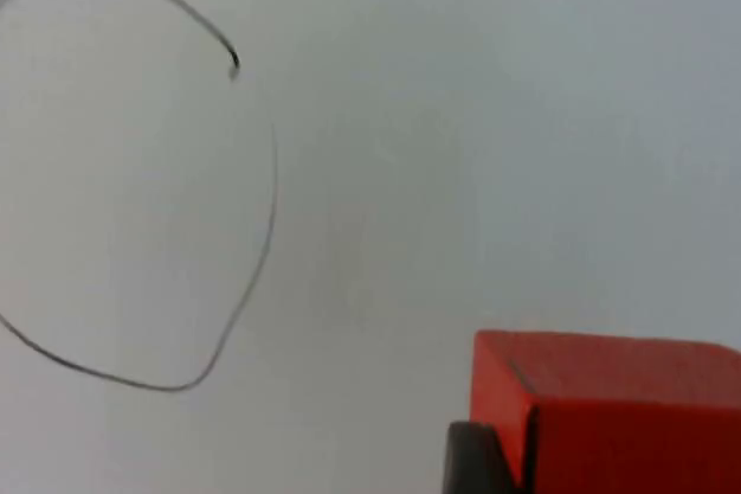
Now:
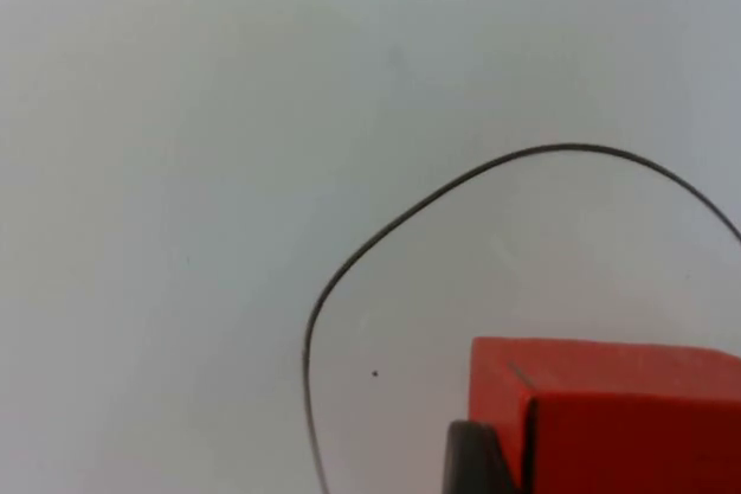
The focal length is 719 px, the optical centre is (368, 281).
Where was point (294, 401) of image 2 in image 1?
out of view
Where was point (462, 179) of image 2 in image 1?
out of view
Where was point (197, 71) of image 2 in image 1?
out of view
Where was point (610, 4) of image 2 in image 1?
out of view
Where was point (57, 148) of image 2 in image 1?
out of view
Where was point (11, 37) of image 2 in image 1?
out of view
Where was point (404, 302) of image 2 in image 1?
out of view
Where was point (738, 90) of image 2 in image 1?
out of view
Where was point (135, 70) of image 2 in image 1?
out of view
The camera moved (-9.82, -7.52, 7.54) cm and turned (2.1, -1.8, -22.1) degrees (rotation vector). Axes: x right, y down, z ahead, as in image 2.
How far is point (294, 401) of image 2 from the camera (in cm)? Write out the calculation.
Same point in image 1: out of view, so can't triangulate
Depth by eye ~ 15.3 cm
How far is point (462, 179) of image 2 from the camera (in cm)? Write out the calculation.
Same point in image 1: out of view, so can't triangulate
Depth by eye ~ 15.7 cm
